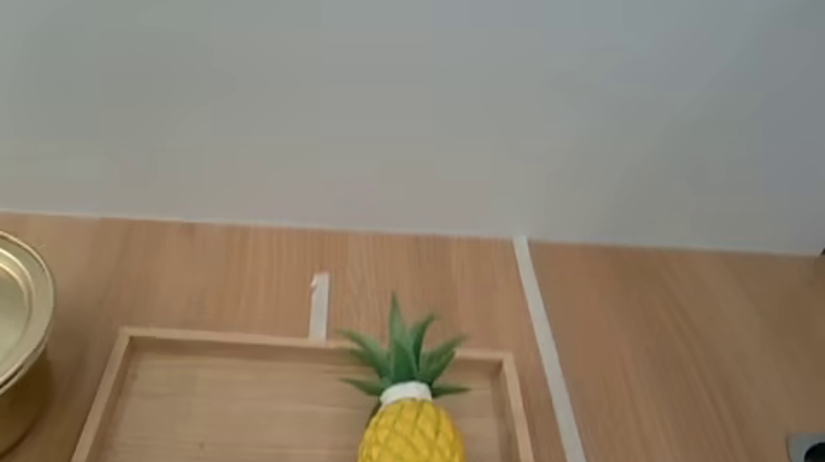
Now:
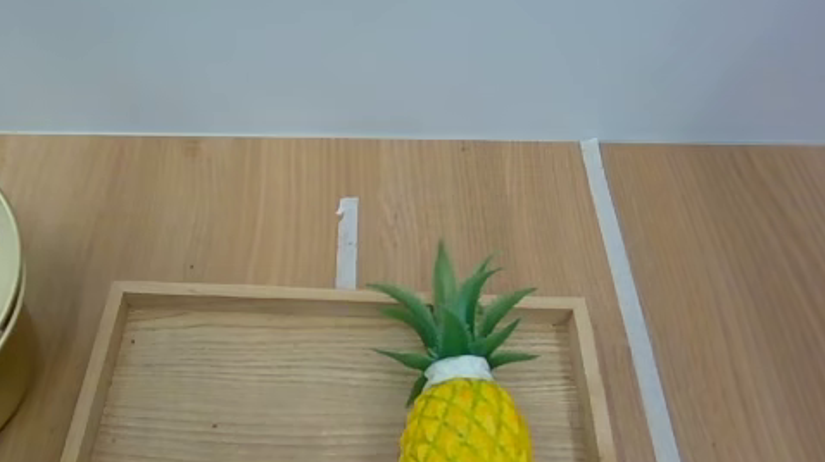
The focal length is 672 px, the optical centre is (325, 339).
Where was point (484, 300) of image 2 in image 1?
[429, 346]
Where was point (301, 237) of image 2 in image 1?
[280, 302]
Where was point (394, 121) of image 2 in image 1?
[360, 216]
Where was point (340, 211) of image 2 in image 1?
[314, 283]
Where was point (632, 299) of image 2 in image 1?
[553, 358]
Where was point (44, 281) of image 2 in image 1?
[58, 329]
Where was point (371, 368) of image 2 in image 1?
[336, 404]
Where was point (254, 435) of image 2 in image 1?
[235, 452]
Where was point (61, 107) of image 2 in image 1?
[82, 192]
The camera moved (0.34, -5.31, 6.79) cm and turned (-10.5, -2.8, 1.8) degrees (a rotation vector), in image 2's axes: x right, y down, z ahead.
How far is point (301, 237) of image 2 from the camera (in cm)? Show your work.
Match in image 1: (280, 302)
Lens distortion: small
With the camera's turn undone = (280, 302) rotated by (10.5, 2.8, -1.8) degrees = (309, 177)
Parallax in y = 177 - 237 = -60 px
Pixels from centre = 177 - 339 = -162 px
Depth = (focal length * move down - pixels from centre * move ahead) / parallax = (672 * (-5.31) - (-162) * 6.79) / (-60) = (-3568.32 - (-1099.98)) / (-60) = -2468.34 / (-60) = 41.1 cm
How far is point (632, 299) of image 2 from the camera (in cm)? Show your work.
Match in image 1: (553, 358)
Lens distortion: small
With the camera's turn undone = (553, 358) rotated by (10.5, 2.8, -1.8) degrees = (592, 225)
Parallax in y = 225 - 299 = -74 px
Pixels from centre = 225 - 339 = -114 px
Depth = (focal length * move down - pixels from centre * move ahead) / parallax = (672 * (-5.31) - (-114) * 6.79) / (-74) = (-3568.32 - (-774.06)) / (-74) = -2794.26 / (-74) = 37.8 cm
